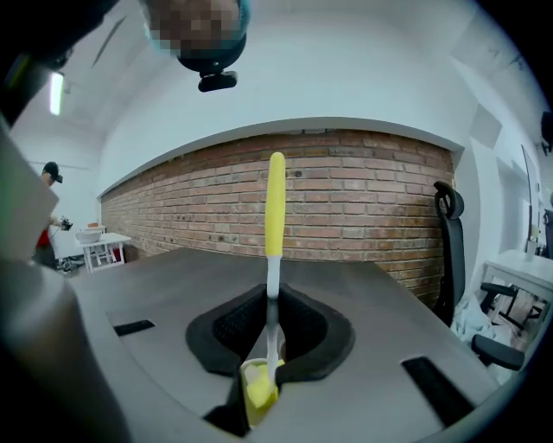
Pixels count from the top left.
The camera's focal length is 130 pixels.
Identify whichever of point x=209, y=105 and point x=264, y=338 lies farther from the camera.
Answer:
It's point x=209, y=105.
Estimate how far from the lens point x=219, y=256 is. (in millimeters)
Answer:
Roughly 692 mm from the viewpoint.
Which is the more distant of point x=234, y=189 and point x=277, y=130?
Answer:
Probably point x=234, y=189.
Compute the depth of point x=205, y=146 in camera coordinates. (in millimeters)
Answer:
The depth is 699 mm.
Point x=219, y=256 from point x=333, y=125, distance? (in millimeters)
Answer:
That's roughly 911 mm.
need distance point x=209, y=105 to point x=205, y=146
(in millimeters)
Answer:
Best guess: 255 mm.
